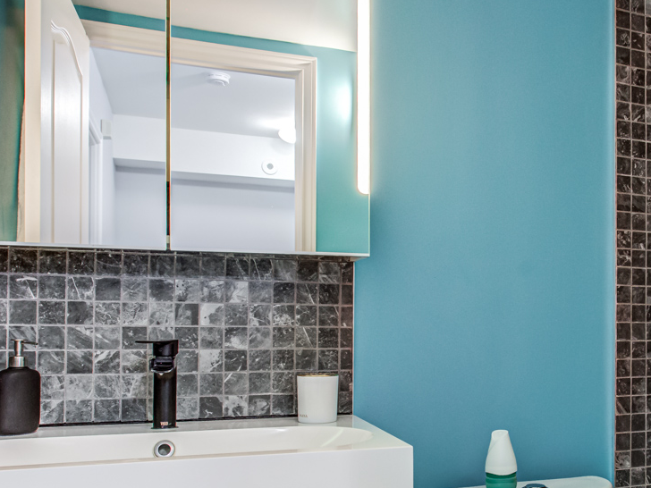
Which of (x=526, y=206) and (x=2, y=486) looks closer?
(x=2, y=486)

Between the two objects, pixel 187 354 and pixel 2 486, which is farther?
pixel 187 354

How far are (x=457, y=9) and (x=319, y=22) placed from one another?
1.24 feet

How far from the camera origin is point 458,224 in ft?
5.92

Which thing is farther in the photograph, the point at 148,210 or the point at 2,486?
the point at 148,210

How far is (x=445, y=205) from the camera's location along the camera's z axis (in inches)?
70.9

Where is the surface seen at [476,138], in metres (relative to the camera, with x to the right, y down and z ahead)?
(0.38, -0.26, 1.83)

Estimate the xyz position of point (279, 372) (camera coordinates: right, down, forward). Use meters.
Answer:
(-0.10, 0.30, 1.71)

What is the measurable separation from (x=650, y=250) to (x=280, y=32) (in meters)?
1.08

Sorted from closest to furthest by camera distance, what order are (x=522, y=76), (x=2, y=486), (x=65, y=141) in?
1. (x=2, y=486)
2. (x=65, y=141)
3. (x=522, y=76)

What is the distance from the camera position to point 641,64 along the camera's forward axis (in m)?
1.91

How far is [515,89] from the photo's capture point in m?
1.87

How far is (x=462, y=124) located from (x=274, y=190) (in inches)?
20.3

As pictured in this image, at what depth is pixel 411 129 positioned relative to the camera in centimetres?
180

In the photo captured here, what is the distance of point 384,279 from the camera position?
1.76 meters

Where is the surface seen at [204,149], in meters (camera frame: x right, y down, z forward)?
(-0.23, -0.19, 1.60)

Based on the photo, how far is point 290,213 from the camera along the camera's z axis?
1.65 m

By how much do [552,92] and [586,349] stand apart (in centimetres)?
68

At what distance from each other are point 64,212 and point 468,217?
88 centimetres

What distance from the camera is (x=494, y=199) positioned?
183 centimetres

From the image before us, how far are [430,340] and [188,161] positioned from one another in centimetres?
68

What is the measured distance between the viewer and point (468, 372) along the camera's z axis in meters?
1.77

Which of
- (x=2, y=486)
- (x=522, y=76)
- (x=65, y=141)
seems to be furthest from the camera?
(x=522, y=76)
